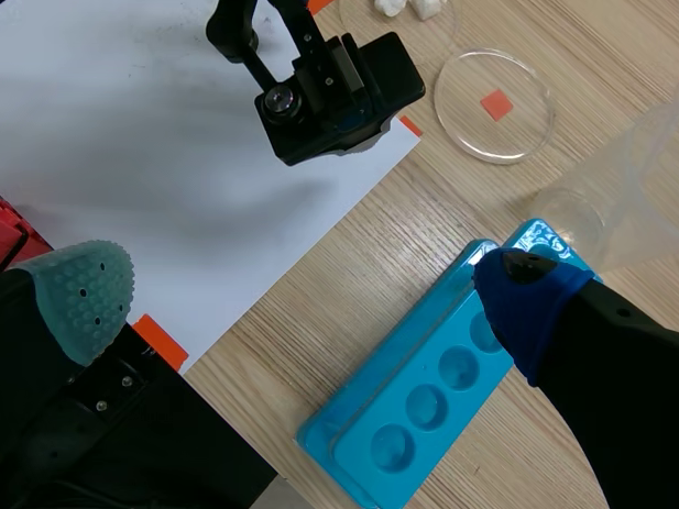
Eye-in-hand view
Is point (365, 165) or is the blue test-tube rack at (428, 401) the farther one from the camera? point (365, 165)
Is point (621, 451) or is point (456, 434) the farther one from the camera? point (456, 434)
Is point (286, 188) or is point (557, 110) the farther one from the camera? point (557, 110)
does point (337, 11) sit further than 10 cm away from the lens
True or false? true
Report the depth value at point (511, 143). approx. 30.5 cm
